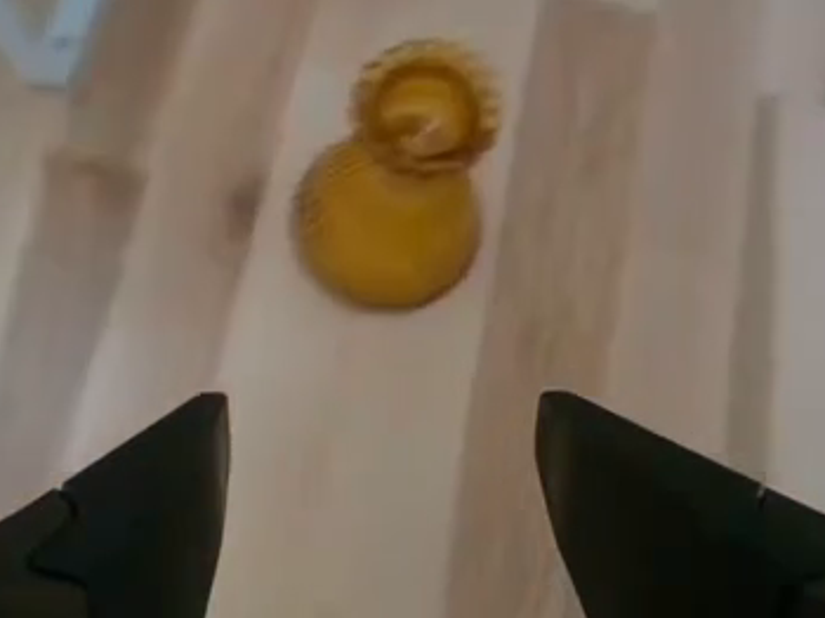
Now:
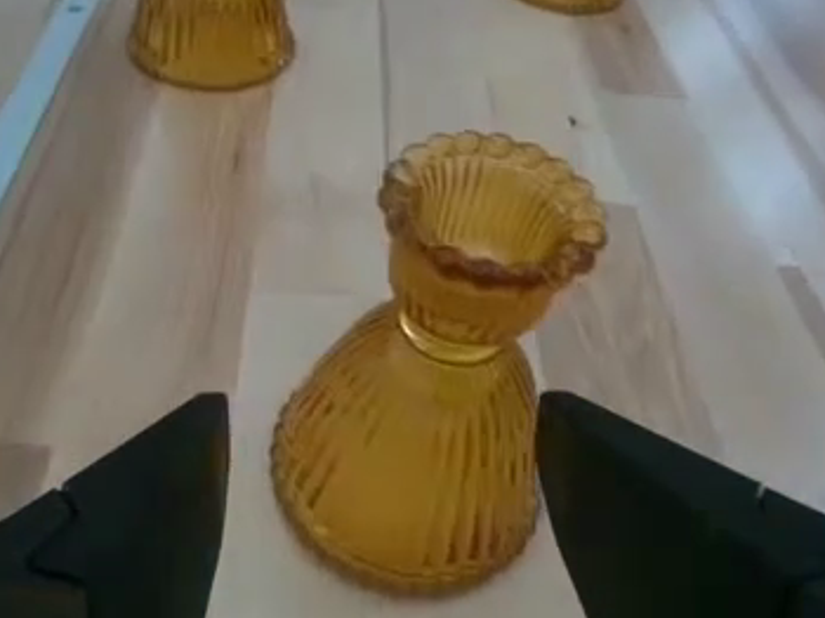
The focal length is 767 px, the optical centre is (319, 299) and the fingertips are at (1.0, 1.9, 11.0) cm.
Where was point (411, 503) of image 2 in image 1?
[378, 257]
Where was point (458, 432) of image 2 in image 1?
[416, 216]
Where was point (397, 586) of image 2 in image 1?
[366, 299]
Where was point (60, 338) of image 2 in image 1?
[158, 86]
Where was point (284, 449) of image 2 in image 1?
[302, 200]
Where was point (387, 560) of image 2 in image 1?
[361, 285]
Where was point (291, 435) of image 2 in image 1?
[308, 191]
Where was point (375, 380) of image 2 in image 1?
[361, 182]
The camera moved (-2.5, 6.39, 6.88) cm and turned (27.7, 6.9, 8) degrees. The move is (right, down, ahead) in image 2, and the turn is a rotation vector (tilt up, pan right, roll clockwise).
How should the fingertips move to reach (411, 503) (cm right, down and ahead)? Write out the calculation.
Same point in image 1: (378, 257)
Lens distortion: small
With the camera's turn undone = (378, 257) rotated by (-27.7, -6.9, -8) degrees = (306, 646)
Shift in y = 646 - 503 = 143 px
Pixels from centre = 646 - 299 = 347 px
Depth = (focal length * move down - pixels from centre * move ahead) / shift = (767 * 6.39 - 347 * 6.88) / 143 = (4901.13 - 2387.36) / 143 = 2513.77 / 143 = 17.6 cm
Right of the camera = (x - centre x) * depth / focal length = (411 - 319) * 17.6 / 767 = 2.1 cm
Down from the camera = (y - centre y) * depth / focal length = (503 - 299) * 17.6 / 767 = 4.7 cm
From the fingertips = (right, down, depth) - fingertips = (2.1, 4.7, 17.6) - (1.0, 1.9, 11.0) = (1.1, 2.8, 6.6) cm
Is that point where the fingertips would close? no
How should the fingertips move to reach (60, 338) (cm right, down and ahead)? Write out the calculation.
Same point in image 1: (158, 86)
Lens distortion: small
With the camera's turn undone = (158, 86) rotated by (-27.7, -6.9, -8) degrees = (56, 495)
Shift in y = 495 - 338 = 157 px
Pixels from centre = 495 - 299 = 196 px
Depth = (focal length * move down - pixels from centre * move ahead) / shift = (767 * 6.39 - 196 * 6.88) / 157 = (4901.13 - 1348.48) / 157 = 3552.65 / 157 = 22.6 cm
Right of the camera = (x - centre x) * depth / focal length = (60 - 319) * 22.6 / 767 = -7.6 cm
Down from the camera = (y - centre y) * depth / focal length = (338 - 299) * 22.6 / 767 = 1.1 cm
From the fingertips = (right, down, depth) - fingertips = (-7.6, 1.1, 22.6) - (1.0, 1.9, 11.0) = (-8.6, -0.8, 11.6) cm
Is that point where the fingertips would close? no
